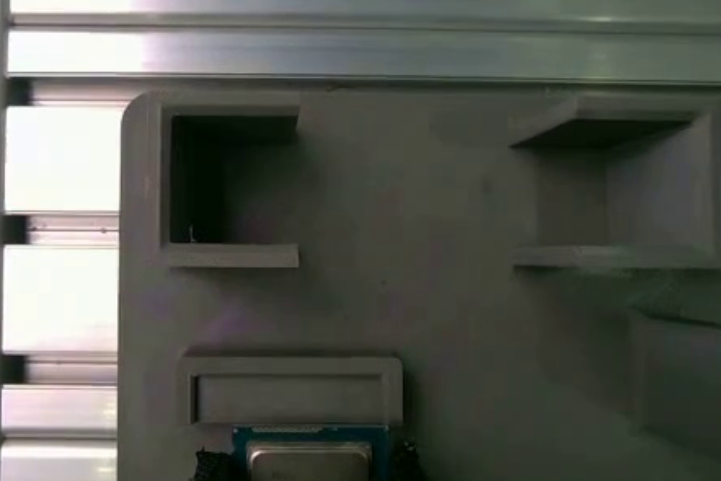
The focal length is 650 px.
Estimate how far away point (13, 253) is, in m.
0.186
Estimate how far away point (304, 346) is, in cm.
17.8
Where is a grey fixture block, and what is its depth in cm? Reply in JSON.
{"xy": [625, 167], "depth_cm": 16.9}
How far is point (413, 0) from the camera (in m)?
0.190
